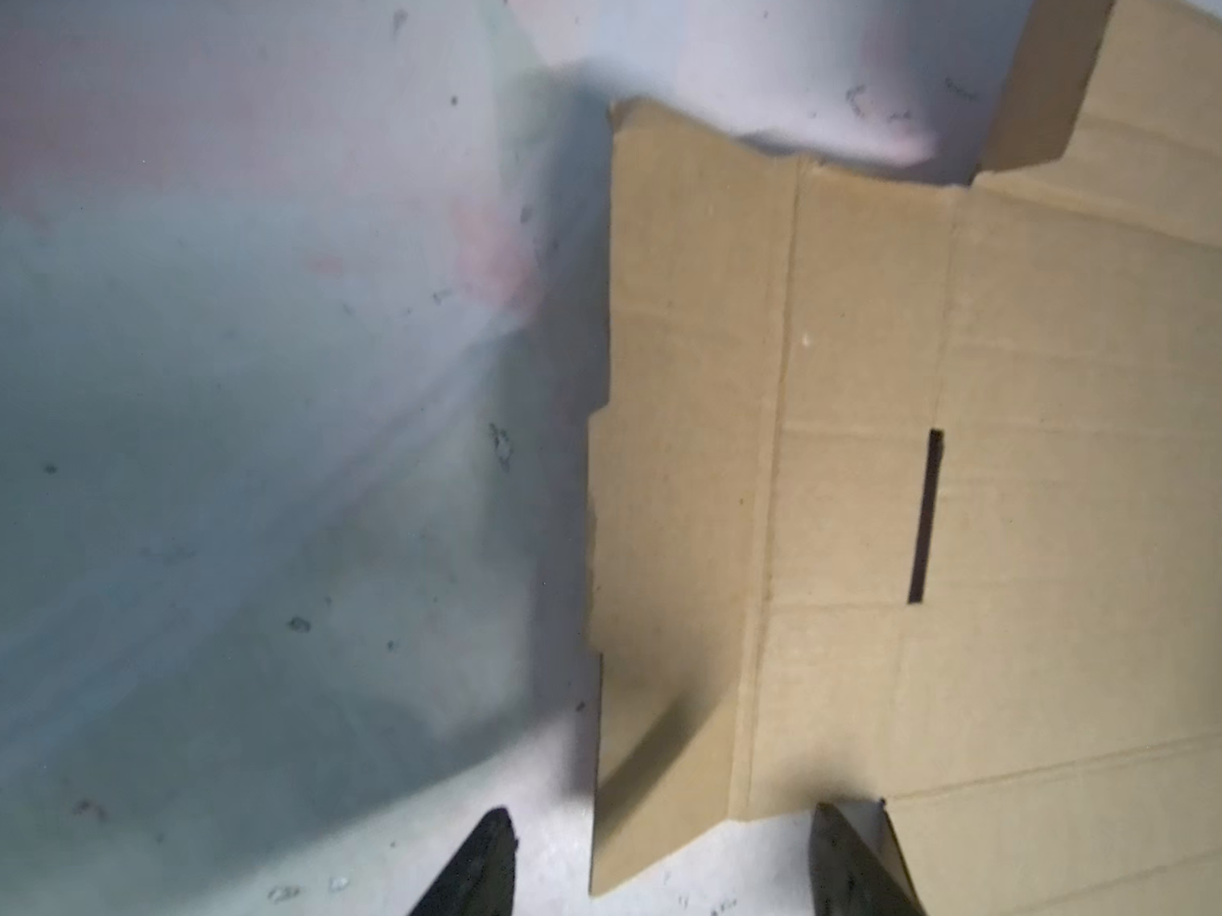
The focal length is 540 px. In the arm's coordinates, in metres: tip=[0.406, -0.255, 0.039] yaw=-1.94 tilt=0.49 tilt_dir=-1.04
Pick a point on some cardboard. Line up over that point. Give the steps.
Cardboard: at (1067, 400)
Spot straight below the gripper: (630, 790)
Gap right in the picture: about 0.115 m
Gap up in the picture: about 0.074 m
Picture right, in the arm's axes = (cos(yaw), sin(yaw)) = (cos(-1.94), sin(-1.94)) = (-0.361, -0.933)
Picture up, in the arm's axes = (-sin(yaw), cos(yaw)) = (0.933, -0.361)
Move = gap right * picture right + gap up * picture up = 0.115 * (-0.361, -0.933) + 0.074 * (0.933, -0.361) = (0.028, -0.134) m
New position = tip + move = (0.406, -0.255) + (0.028, -0.134) = (0.434, -0.389) m
Length of the move = sqrt(0.028^2 + (-0.134)^2) = 0.137 m
Already lined up (within 0.02 m)? 0.137 >= 0.02, so no
